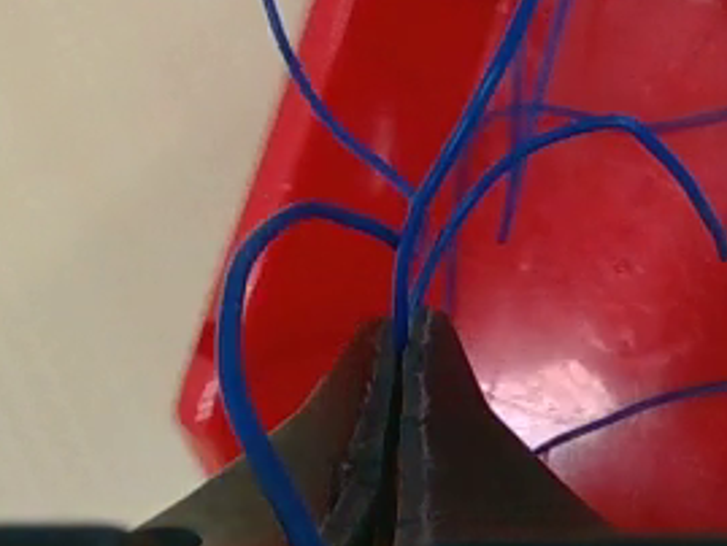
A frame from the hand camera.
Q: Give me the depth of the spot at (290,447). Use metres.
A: It's roughly 0.098 metres from the lens.
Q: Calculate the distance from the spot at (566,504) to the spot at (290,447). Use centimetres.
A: roughly 2.7 centimetres
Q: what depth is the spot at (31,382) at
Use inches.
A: About 12.7 inches.
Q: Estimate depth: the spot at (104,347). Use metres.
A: Maybe 0.313 metres.
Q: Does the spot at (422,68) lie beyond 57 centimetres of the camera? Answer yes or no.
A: no
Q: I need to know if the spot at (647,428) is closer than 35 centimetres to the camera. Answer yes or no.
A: yes
